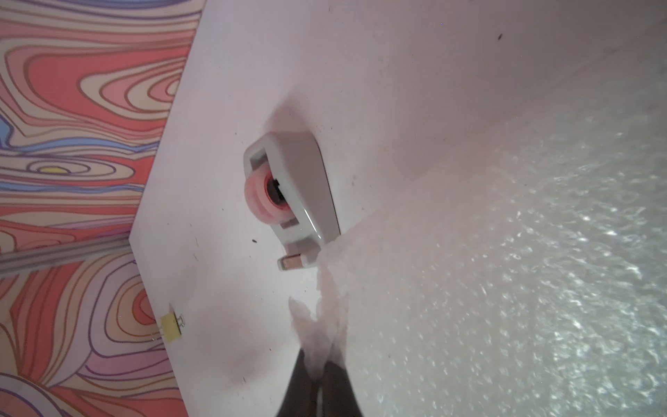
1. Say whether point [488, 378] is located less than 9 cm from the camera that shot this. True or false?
False.
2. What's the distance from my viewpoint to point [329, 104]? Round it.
21 cm.
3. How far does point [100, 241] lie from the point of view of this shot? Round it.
62 cm.
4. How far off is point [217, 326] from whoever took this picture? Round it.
39 cm.
